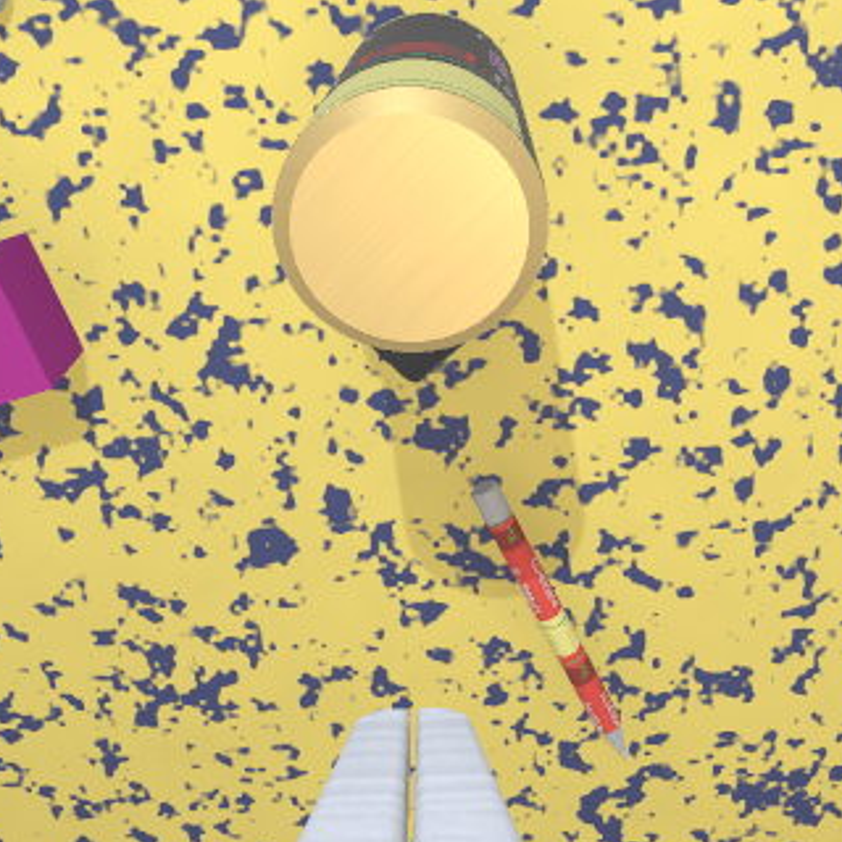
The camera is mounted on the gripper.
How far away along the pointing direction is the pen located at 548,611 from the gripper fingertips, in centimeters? 22.8 cm
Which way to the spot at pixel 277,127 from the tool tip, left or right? left
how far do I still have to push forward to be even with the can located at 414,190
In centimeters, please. 9.9 cm
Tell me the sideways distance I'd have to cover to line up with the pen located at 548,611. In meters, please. right 0.041 m
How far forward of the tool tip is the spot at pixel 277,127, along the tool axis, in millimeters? 235 mm
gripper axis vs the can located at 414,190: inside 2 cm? no
